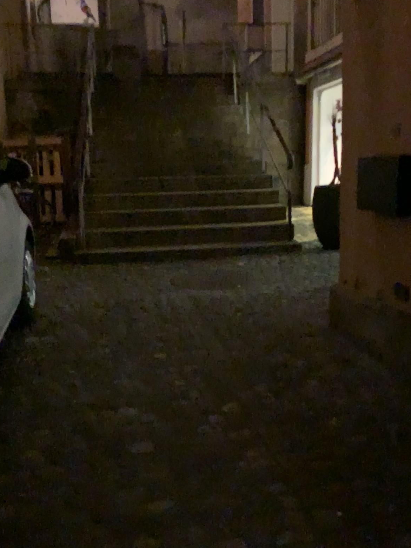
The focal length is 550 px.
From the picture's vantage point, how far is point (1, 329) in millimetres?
2942

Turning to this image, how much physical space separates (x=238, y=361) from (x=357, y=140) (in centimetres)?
144

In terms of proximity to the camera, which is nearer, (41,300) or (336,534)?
(336,534)

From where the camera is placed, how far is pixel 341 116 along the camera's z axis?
335cm

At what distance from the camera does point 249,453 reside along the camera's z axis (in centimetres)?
223

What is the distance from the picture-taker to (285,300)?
403 cm

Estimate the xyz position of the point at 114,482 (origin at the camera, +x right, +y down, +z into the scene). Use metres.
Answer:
(-0.33, 0.76, 2.06)

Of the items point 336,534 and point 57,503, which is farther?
point 57,503

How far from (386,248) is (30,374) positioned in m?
2.00

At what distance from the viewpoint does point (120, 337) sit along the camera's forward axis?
3.42 meters

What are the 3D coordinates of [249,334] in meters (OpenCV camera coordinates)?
(0.27, 0.37, 3.43)

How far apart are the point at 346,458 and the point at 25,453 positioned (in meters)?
1.27

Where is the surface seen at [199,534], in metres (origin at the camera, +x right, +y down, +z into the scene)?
(-0.02, 0.83, 1.81)

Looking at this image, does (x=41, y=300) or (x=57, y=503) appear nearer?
(x=57, y=503)

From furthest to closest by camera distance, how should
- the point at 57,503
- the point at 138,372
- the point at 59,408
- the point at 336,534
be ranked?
the point at 138,372 → the point at 59,408 → the point at 57,503 → the point at 336,534

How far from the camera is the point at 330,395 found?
2.68 meters

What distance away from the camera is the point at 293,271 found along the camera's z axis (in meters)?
4.81

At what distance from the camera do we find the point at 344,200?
11.1 feet

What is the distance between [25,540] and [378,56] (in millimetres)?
2718

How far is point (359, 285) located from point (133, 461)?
1.72 meters

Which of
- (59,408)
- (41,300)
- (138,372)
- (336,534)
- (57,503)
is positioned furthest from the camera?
(41,300)

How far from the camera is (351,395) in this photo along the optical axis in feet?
8.74

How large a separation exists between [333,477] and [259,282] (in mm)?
2547
